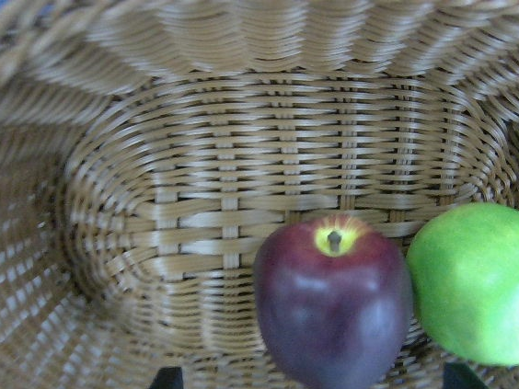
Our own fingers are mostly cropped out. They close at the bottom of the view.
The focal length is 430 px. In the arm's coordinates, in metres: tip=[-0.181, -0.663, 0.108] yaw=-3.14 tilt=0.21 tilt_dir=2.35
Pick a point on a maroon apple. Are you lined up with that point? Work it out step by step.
Maroon apple: pixel (331, 308)
Spot straight below the gripper: (296, 337)
Error right in the picture ≈ 0.015 m
Error up in the picture ≈ 0.014 m
Picture right, in the arm's axes = (cos(yaw), sin(yaw)) = (cos(-3.14), sin(-3.14)) = (-1.000, -0.002)
Picture up, in the arm's axes = (-sin(yaw), cos(yaw)) = (0.002, -1.000)
Move = error right × picture right + error up × picture up = 0.015 × (-1.000, -0.002) + 0.014 × (0.002, -1.000) = (-0.015, -0.014) m
New position = tip + move = (-0.181, -0.663) + (-0.015, -0.014) = (-0.196, -0.677) m
Distance to move = √((-0.015)² + (-0.014)²) = 0.021 m
Lined up (within 0.02 m)? 0.021 ≥ 0.02, so no
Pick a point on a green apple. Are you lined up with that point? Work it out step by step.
Green apple: pixel (494, 280)
Spot straight below the gripper: (296, 337)
Error right in the picture ≈ 0.092 m
Error up in the picture ≈ 0.020 m
Picture right, in the arm's axes = (cos(yaw), sin(yaw)) = (cos(-3.14), sin(-3.14)) = (-1.000, -0.002)
Picture up, in the arm's axes = (-sin(yaw), cos(yaw)) = (0.002, -1.000)
Move = error right × picture right + error up × picture up = 0.092 × (-1.000, -0.002) + 0.020 × (0.002, -1.000) = (-0.092, -0.020) m
New position = tip + move = (-0.181, -0.663) + (-0.092, -0.020) = (-0.273, -0.683) m
Distance to move = √((-0.092)² + (-0.020)²) = 0.094 m
Lined up (within 0.02 m)? 0.094 ≥ 0.02, so no
